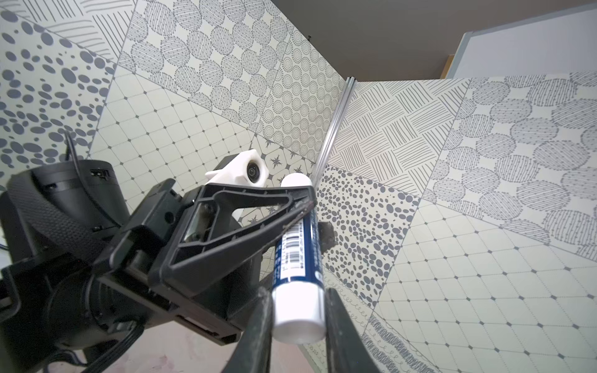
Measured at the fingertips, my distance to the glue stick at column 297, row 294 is 1.3 cm.
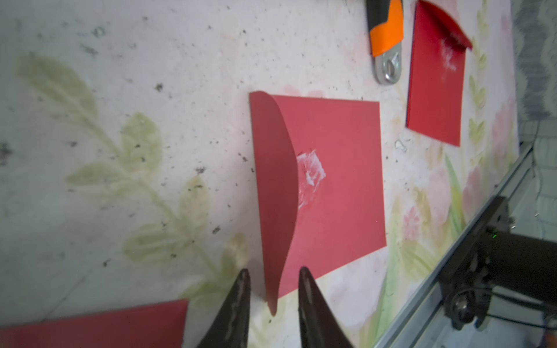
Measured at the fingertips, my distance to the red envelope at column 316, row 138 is 8.0 cm.
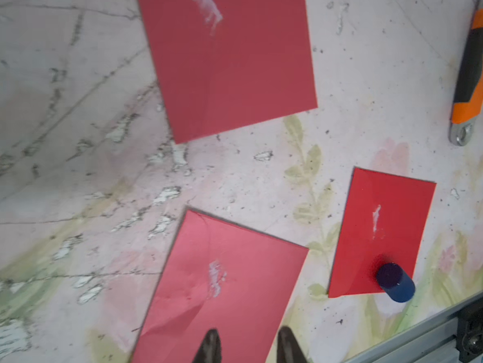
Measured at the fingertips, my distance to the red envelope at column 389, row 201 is 21.2 cm.
